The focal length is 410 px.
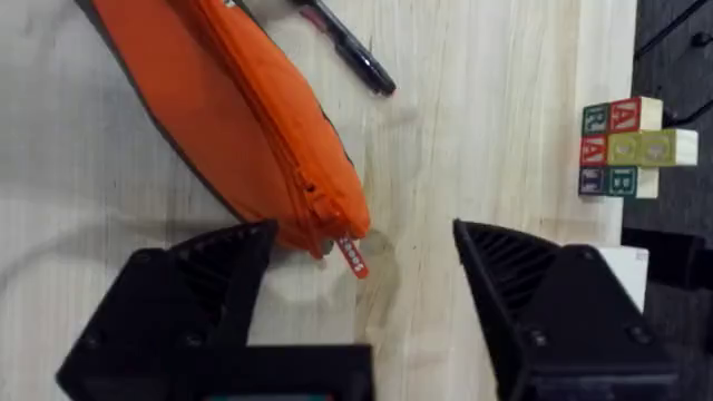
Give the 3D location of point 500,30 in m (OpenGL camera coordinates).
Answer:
(0.126, 0.148, -0.367)

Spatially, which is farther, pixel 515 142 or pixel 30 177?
pixel 515 142

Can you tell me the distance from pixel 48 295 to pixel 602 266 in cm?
28.4

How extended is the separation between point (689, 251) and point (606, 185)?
0.976 m

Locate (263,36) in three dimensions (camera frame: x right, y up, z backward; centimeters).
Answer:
(-4.8, 7.8, -20.0)

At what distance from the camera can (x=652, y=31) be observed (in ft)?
5.898

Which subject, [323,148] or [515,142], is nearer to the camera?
[323,148]

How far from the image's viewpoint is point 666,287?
199.8cm

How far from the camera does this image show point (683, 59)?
6.244 ft

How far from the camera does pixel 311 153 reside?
0.205 m

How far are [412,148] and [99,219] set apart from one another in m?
0.225

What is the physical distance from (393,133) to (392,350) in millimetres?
177

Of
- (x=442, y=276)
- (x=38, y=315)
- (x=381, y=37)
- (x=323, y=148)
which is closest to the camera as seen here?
(x=323, y=148)

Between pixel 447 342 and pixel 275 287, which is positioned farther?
pixel 447 342

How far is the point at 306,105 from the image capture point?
212mm

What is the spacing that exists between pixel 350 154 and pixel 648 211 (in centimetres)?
200.4

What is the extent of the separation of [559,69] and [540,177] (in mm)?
109

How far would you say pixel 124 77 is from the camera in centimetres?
24.9

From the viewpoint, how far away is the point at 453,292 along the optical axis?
35.7cm

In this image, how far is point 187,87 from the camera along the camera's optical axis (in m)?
0.204

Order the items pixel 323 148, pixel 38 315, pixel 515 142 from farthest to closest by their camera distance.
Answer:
pixel 515 142, pixel 38 315, pixel 323 148

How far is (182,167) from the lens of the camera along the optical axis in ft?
0.866

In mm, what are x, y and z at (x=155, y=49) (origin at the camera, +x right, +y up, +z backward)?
(-102, 72, -202)
